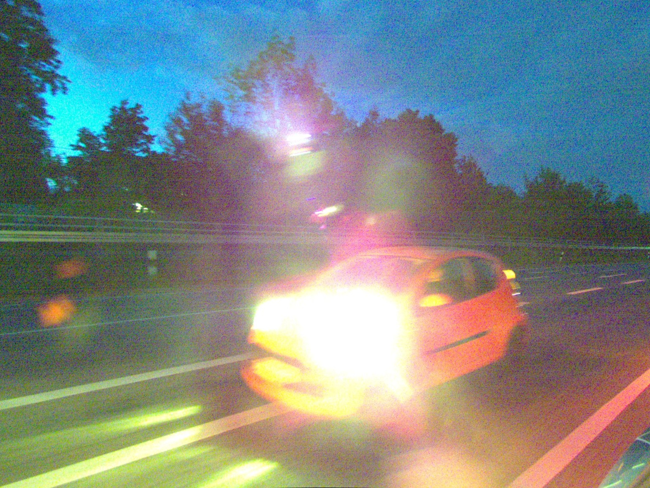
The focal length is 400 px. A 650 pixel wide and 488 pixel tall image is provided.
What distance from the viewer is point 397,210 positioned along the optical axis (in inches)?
1066

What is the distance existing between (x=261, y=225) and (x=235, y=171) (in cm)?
285

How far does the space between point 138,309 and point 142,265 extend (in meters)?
4.07

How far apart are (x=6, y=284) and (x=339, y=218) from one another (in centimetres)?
1682

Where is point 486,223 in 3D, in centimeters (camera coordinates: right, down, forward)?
(1369, -171, 3413)

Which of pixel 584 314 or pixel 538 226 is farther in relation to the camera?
pixel 538 226

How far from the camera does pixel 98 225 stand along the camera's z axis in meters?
12.6

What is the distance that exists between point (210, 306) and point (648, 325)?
9.12 metres

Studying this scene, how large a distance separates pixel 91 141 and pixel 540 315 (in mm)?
39076

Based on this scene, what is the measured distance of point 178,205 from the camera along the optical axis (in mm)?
19135

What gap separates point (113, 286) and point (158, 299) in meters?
1.91

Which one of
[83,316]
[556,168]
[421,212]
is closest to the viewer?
[83,316]

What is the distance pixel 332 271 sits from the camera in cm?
464

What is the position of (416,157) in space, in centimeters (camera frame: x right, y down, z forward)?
(685, -617, 3004)

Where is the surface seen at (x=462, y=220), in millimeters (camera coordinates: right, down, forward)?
(10767, -1804, 31587)

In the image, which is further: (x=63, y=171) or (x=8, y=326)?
(x=63, y=171)

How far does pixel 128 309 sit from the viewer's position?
9025mm

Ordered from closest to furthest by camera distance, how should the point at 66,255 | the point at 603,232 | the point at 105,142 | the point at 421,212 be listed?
1. the point at 66,255
2. the point at 421,212
3. the point at 105,142
4. the point at 603,232

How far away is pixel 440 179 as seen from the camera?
89.8ft

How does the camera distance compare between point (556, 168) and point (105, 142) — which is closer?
point (105, 142)

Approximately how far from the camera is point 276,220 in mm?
20790

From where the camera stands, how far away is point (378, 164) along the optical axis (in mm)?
25986

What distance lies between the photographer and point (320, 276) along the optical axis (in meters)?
4.65
